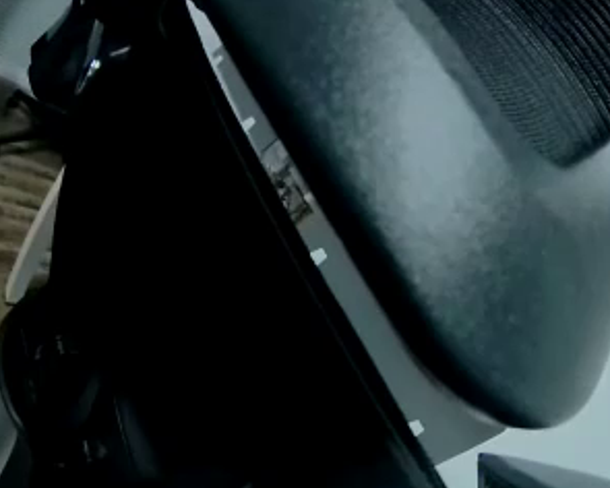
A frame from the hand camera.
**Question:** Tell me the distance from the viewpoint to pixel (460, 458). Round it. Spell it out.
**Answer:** sixty-four centimetres

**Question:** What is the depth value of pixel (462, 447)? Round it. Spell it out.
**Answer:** sixty-three centimetres

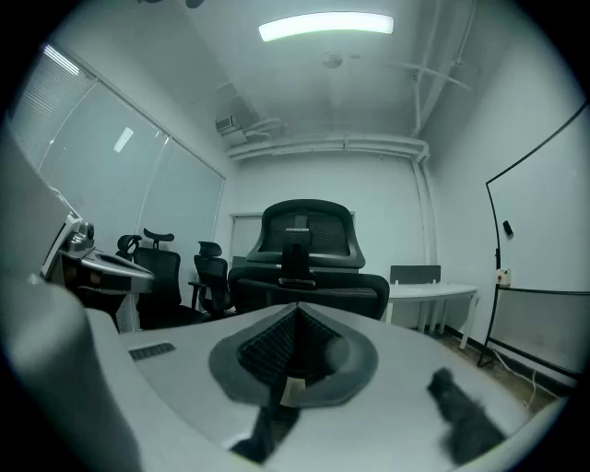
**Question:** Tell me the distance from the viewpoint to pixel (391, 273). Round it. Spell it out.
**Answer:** one hundred sixty-eight centimetres

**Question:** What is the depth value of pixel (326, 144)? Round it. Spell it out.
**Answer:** two hundred three centimetres

